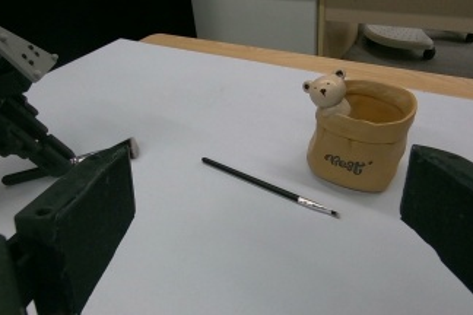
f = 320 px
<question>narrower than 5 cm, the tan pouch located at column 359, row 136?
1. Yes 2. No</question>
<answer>2</answer>
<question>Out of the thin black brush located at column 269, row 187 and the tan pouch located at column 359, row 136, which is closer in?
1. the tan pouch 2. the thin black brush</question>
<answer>1</answer>
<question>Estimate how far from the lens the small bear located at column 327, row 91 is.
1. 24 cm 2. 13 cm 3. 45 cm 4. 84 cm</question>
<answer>1</answer>
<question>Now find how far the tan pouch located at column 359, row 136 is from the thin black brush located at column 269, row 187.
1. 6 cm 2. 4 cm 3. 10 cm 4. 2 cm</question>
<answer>3</answer>
